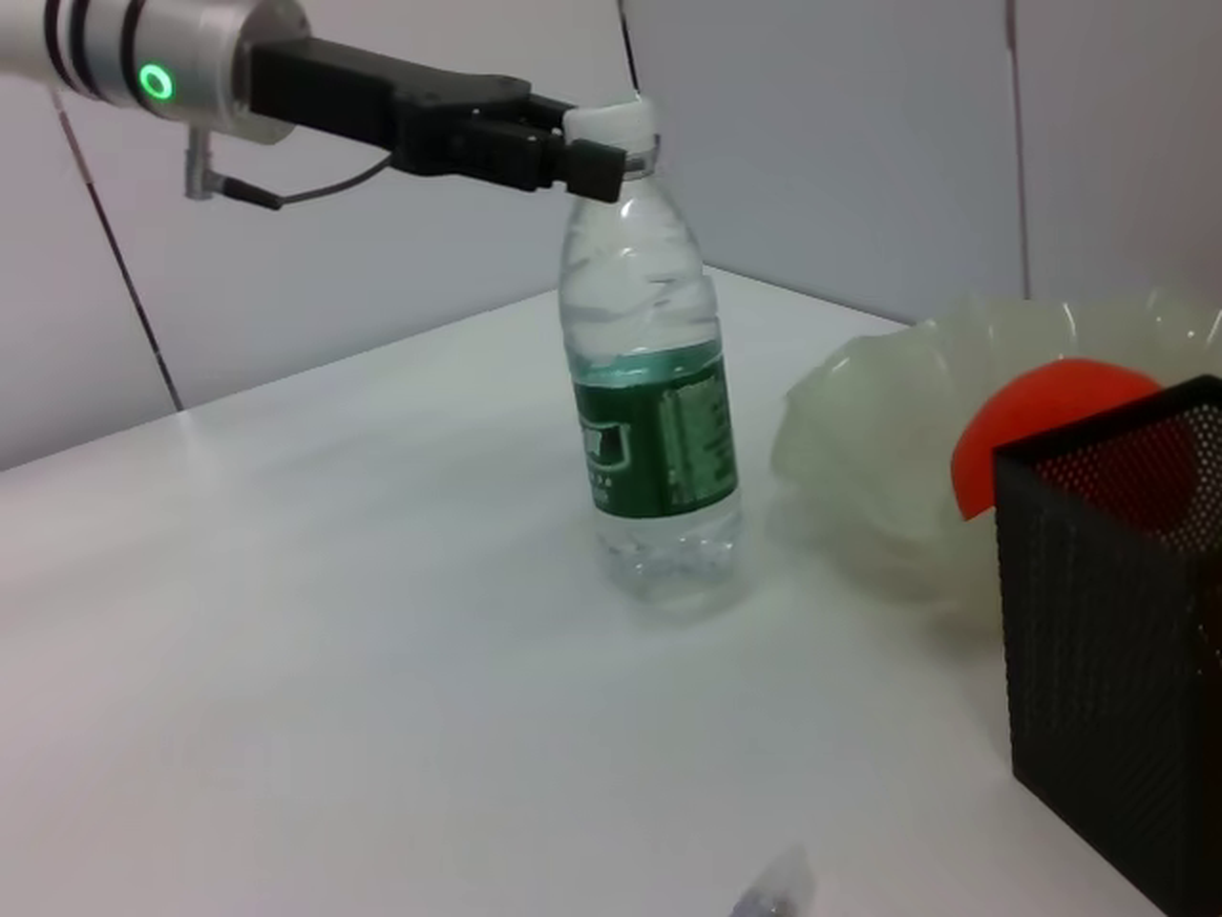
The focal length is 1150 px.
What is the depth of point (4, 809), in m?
0.43
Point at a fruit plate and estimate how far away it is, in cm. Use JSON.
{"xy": [875, 421], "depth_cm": 52.0}
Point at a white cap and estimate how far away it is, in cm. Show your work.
Location: (625, 125)
Edges: (565, 138), (656, 123)
Span in pixels = √((656 - 565)² + (138 - 123)²) = 92 px
Real span ≈ 3.2 cm
Distance = focal length × real span / span in pixels = 1150 × 3.2 / 92 = 40.0 cm
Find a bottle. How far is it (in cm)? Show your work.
Location: (638, 297)
Edges: (612, 107), (678, 609)
Span in pixels = √((678 - 612)² + (609 - 107)²) = 506 px
Real span ≈ 19.8 cm
Distance = focal length × real span / span in pixels = 1150 × 19.8 / 506 = 45.0 cm
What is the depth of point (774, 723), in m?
0.39
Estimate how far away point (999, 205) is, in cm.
60.8
